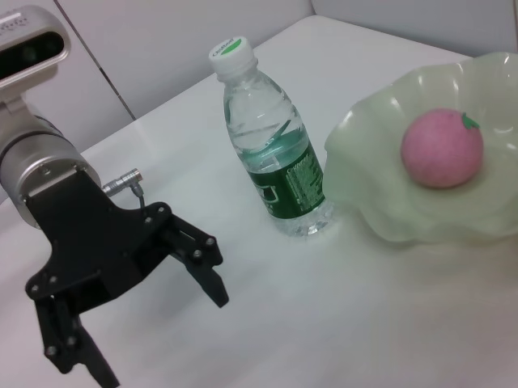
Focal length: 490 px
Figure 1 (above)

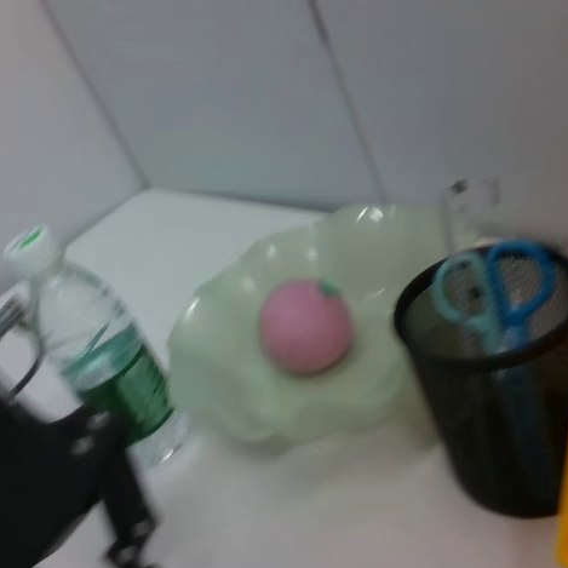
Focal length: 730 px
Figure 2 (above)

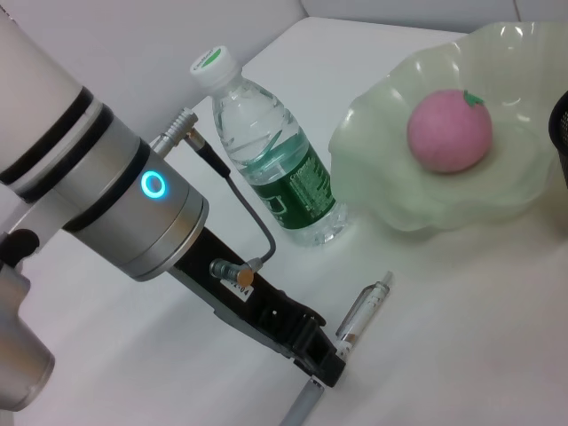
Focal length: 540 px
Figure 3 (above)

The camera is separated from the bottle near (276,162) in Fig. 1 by 15.1 inches.
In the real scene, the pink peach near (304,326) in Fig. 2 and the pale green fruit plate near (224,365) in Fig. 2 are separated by 3.0 inches, point to point.
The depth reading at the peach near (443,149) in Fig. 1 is 15.0 inches.
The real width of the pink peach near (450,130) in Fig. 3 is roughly 2.5 inches.
